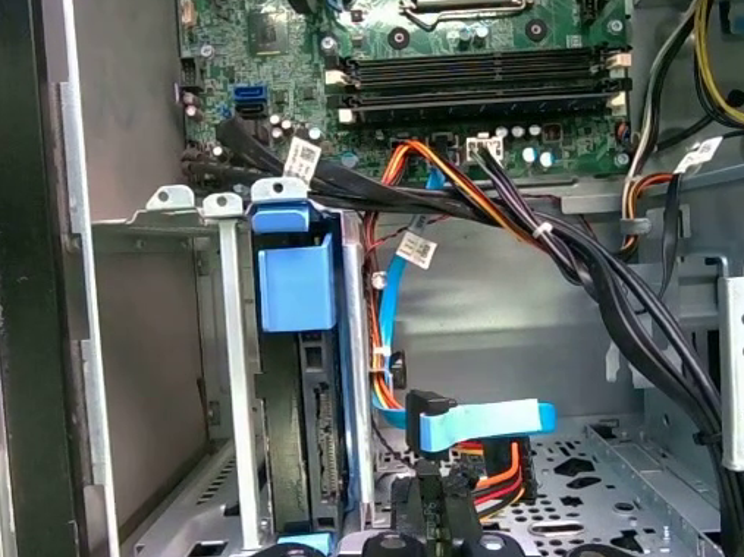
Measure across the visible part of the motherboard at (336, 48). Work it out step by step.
Physical size ≈ 23.9 cm
Edges: (181, 48), (625, 48)
Size in pixels = 625 - 181 = 444 px
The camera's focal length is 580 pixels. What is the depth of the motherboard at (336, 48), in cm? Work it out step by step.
Depth = focal length · physical size / size in pixels = 580 · 23.9 / 444 = 31.2 cm
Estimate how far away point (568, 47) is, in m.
0.314
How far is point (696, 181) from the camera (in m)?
0.242
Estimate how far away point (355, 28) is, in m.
0.314
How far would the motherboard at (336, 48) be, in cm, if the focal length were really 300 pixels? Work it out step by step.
Depth = focal length · physical size / size in pixels = 300 · 23.9 / 444 = 16.1 cm
